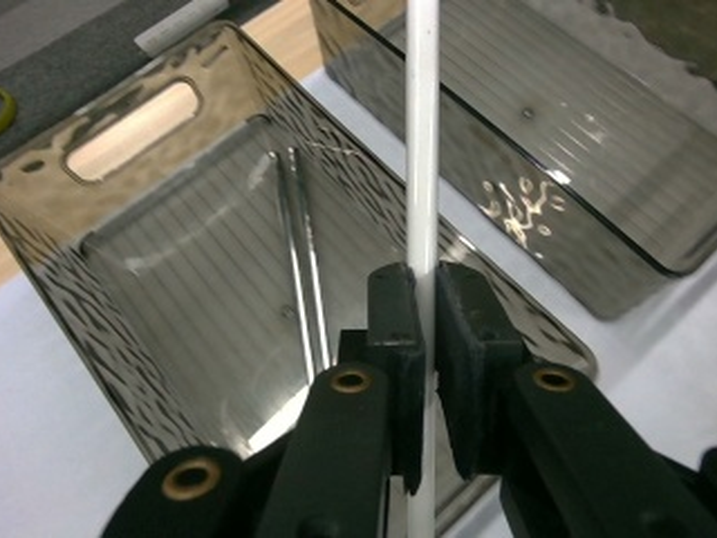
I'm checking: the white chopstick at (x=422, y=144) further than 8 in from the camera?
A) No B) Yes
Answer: A)
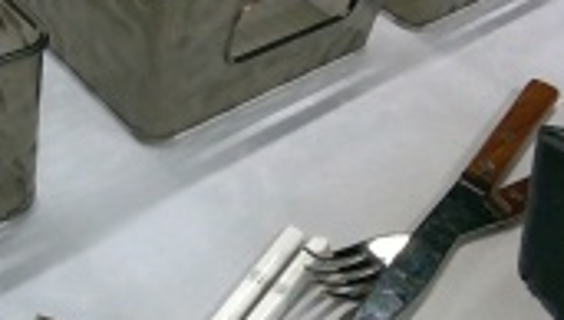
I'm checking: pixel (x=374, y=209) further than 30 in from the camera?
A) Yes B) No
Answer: B)
